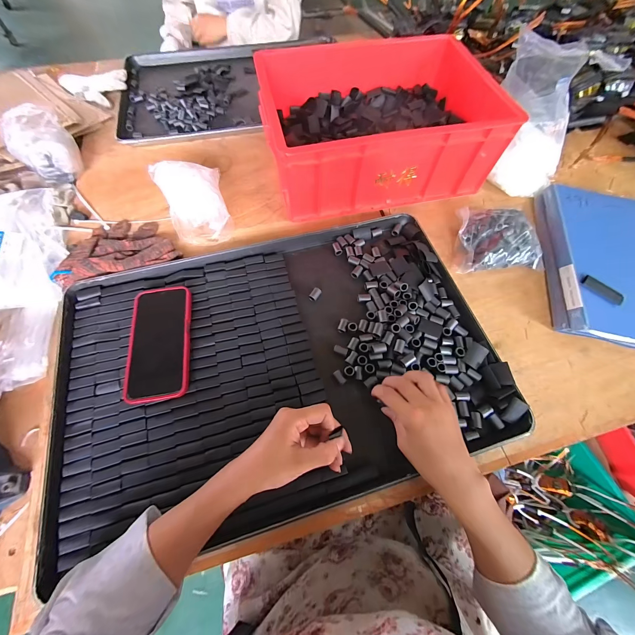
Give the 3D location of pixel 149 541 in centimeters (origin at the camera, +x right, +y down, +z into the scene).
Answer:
(-15.8, 21.0, 25.7)

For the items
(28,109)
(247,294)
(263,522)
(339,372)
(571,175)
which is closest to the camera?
(263,522)

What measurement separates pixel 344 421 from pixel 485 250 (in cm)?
36.4

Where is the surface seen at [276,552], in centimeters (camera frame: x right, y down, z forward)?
(-6.2, 34.9, 40.6)

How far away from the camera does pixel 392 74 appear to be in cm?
59.1

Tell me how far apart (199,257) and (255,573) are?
49.5cm

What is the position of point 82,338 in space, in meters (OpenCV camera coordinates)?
(-0.341, 0.031, 0.398)

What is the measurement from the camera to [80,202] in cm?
52.8

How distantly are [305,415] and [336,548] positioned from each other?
25.1 centimetres

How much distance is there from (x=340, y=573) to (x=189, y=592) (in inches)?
32.28

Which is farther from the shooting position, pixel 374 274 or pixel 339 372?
pixel 374 274

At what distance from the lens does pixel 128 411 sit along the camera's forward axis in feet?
1.187

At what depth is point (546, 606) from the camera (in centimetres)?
26.2

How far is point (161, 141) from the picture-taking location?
2.004ft

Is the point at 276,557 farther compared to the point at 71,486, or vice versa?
the point at 276,557

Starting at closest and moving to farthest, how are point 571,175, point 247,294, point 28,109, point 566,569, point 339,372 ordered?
point 339,372 < point 247,294 < point 28,109 < point 571,175 < point 566,569

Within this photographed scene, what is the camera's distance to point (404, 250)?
47.5cm

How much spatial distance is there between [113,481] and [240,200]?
0.486 meters

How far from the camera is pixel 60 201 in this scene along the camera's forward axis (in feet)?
1.711

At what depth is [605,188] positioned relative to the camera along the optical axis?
1.907 feet

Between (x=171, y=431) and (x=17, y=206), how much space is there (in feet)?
1.725

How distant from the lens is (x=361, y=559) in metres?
0.377

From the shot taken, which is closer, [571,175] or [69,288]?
[69,288]
